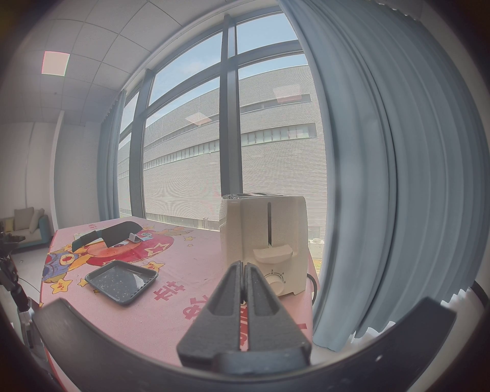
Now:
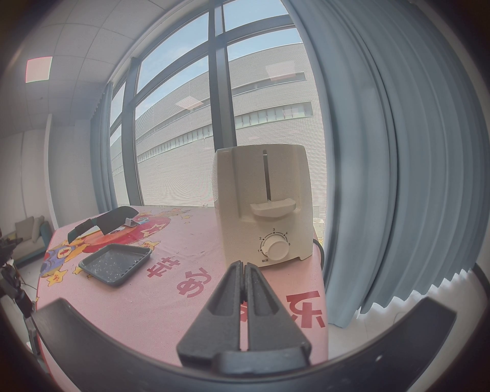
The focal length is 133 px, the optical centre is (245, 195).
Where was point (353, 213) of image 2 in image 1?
[351, 238]
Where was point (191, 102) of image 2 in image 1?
[200, 117]
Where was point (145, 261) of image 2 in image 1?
[151, 283]
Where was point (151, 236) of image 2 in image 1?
[155, 256]
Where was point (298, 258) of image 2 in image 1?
[292, 293]
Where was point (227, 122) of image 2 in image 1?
[233, 140]
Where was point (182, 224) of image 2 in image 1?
[185, 244]
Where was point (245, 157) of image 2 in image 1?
[250, 208]
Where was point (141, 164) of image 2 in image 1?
[146, 172]
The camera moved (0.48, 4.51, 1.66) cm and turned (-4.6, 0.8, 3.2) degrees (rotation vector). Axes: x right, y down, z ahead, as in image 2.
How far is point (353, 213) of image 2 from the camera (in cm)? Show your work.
Same point in image 1: (351, 238)
Lens distortion: too large to triangulate
Depth by eye ≈ 43.9 cm
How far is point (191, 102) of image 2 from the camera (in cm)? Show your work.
Same point in image 1: (200, 117)
Lens distortion: too large to triangulate
Depth by eye ≈ 83.2 cm
